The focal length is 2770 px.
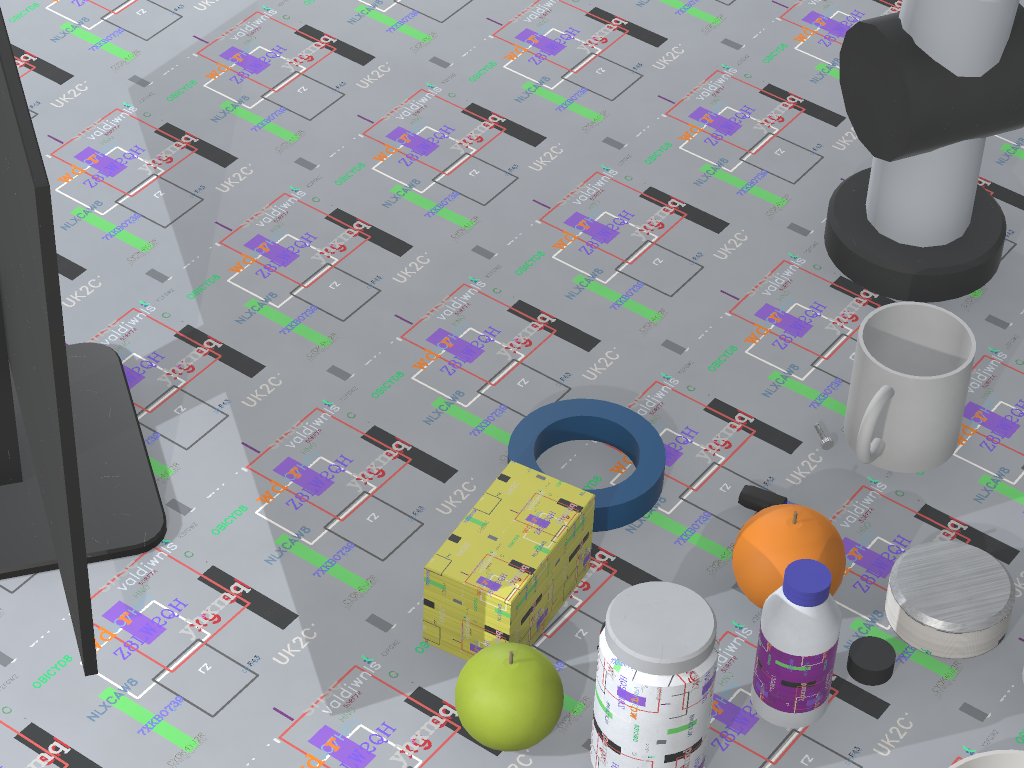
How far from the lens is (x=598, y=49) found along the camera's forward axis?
93.47 inches

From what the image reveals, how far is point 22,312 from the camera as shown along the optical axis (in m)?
1.679

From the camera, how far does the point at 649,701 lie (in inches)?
66.91

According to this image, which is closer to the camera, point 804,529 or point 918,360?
point 804,529

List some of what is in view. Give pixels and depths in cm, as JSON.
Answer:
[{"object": "mug", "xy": [905, 405], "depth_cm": 195.7}, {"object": "jar", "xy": [655, 679], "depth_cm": 169.0}]

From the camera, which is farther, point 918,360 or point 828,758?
point 918,360

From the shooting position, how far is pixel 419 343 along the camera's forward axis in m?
2.086

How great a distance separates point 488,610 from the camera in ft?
5.929

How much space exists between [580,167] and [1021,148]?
0.368 meters

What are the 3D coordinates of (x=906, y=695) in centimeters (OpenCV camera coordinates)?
(26.2, 20.7, 184.3)

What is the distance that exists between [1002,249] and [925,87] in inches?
7.95

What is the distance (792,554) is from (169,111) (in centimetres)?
72.9

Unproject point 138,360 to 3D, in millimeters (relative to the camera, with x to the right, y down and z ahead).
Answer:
(-278, -17, 2061)

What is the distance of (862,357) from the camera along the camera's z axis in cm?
196.3

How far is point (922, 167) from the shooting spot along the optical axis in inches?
82.15

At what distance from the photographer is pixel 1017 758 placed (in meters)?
1.766

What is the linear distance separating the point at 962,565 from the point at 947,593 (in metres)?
0.030

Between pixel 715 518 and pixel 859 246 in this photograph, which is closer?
pixel 715 518
